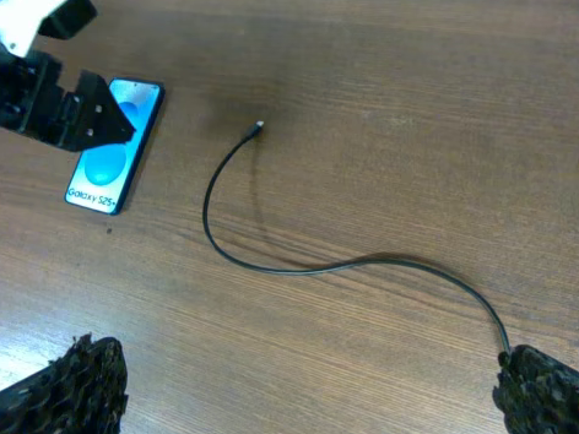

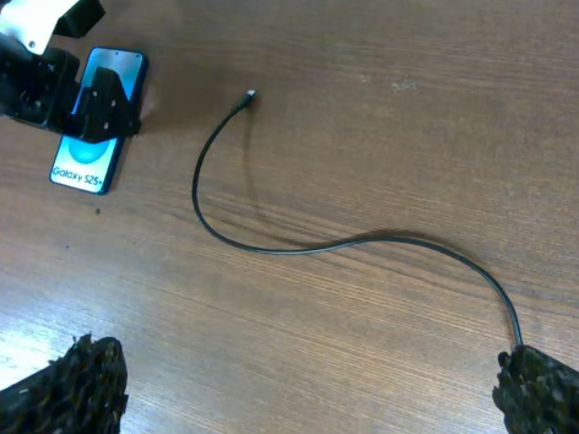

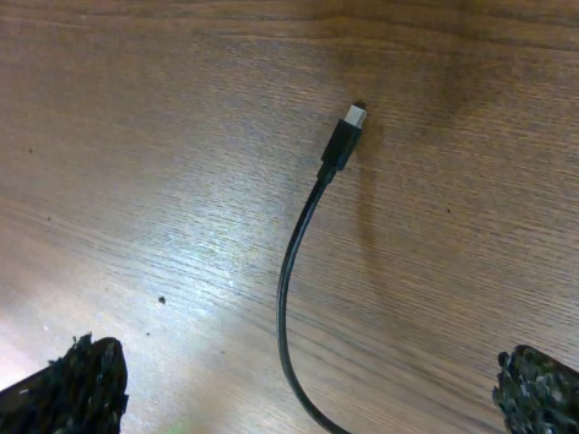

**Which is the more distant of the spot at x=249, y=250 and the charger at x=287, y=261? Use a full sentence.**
Between the spot at x=249, y=250 and the charger at x=287, y=261, the more distant from the lens is the spot at x=249, y=250.

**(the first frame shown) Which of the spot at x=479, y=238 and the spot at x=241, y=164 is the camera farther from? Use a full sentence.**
Between the spot at x=241, y=164 and the spot at x=479, y=238, the one that lies farther from the camera is the spot at x=241, y=164.

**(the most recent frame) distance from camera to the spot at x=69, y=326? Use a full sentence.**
The depth of the spot at x=69, y=326 is 40.0 cm.

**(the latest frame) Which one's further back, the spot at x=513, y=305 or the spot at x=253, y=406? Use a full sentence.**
For the spot at x=513, y=305 versus the spot at x=253, y=406, the deeper object is the spot at x=253, y=406.

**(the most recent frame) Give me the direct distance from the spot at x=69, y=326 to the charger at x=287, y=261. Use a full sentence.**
A string stretched from the spot at x=69, y=326 to the charger at x=287, y=261 would measure 32.1 cm.

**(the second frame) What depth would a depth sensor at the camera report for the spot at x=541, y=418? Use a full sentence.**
The distance between the camera and the spot at x=541, y=418 comes out to 7.8 cm.

